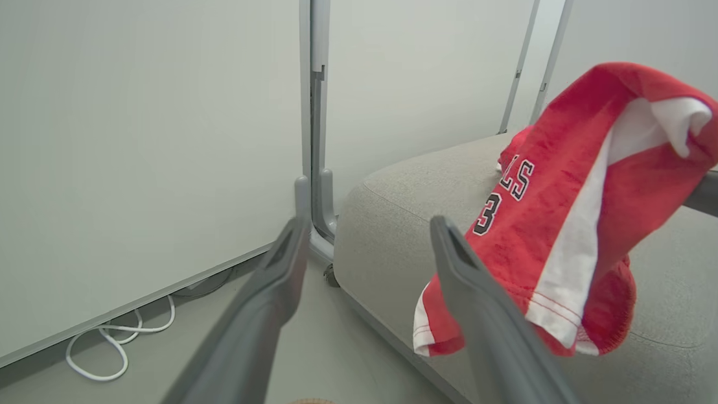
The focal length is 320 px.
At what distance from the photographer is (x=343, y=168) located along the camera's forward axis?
918mm

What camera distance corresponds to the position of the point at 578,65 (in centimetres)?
117.3

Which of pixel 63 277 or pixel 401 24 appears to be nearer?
pixel 63 277

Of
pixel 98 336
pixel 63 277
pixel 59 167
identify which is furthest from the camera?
pixel 98 336

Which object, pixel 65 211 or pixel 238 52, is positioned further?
pixel 238 52

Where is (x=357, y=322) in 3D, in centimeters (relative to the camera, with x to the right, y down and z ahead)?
(-0.2, 27.6, 72.3)

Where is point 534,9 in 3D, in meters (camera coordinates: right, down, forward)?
(0.724, -0.794, 1.231)

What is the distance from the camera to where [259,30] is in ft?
2.01

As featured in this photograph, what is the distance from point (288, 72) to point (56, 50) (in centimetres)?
37.2

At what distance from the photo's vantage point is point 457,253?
0.265 feet

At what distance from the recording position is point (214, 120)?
62.3 centimetres

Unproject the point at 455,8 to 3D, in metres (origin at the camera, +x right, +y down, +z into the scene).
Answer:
(0.295, -0.594, 0.939)

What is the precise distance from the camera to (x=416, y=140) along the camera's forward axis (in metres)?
1.09

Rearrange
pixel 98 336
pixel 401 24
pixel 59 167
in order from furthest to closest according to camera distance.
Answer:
pixel 401 24
pixel 98 336
pixel 59 167

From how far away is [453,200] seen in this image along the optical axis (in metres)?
0.48

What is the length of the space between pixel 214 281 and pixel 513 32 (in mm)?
1372

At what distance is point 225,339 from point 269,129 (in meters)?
0.69

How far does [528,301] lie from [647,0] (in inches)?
54.66

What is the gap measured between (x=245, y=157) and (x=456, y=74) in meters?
0.79

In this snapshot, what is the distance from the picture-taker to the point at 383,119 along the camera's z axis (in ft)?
3.09

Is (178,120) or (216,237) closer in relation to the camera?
(178,120)

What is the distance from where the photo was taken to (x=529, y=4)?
3.964ft

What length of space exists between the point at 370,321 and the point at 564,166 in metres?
0.53
